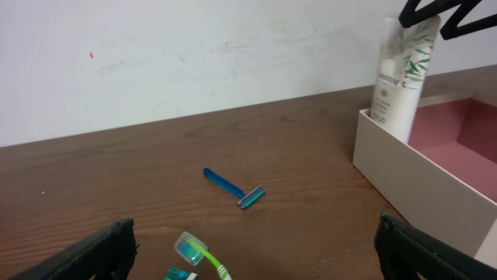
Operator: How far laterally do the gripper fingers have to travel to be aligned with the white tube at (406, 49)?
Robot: Roughly 16.7 centimeters to the right for the white tube at (406, 49).
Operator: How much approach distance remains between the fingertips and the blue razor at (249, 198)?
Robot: I'd say 19.8 centimeters.
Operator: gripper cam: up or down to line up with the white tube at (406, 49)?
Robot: Needs to go up.
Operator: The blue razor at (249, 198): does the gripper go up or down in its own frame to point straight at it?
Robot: In the gripper's own frame, the vertical direction toward the blue razor at (249, 198) is down.
